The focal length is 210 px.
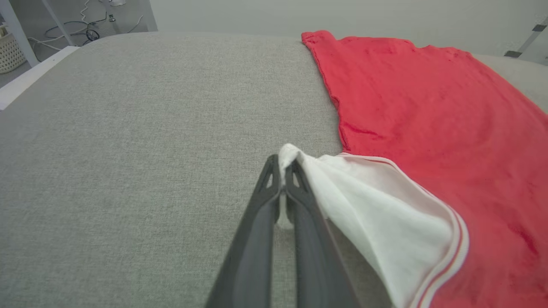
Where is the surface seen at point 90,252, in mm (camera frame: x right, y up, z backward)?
(-132, -77, -143)

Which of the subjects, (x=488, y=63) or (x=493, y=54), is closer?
(x=488, y=63)

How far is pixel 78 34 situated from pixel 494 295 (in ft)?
5.721

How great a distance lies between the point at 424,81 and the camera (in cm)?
29.8

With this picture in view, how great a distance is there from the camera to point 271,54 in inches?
12.68

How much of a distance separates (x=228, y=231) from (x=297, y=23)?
60.8cm

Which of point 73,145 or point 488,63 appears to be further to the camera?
point 488,63

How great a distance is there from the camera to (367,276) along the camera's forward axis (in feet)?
0.481

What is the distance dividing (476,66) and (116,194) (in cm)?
55.6

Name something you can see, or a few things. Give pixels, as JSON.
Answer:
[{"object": "white sleeve", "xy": [364, 205]}]

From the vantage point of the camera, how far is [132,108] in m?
0.229

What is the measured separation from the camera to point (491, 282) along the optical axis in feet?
0.456

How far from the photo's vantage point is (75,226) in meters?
0.152

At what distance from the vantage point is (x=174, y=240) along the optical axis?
15.2cm

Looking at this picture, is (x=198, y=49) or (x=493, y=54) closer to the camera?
(x=198, y=49)

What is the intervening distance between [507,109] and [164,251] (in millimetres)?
441

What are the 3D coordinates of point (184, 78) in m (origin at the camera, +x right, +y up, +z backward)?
(-0.115, 0.086, -0.266)

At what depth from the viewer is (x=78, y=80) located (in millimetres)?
266
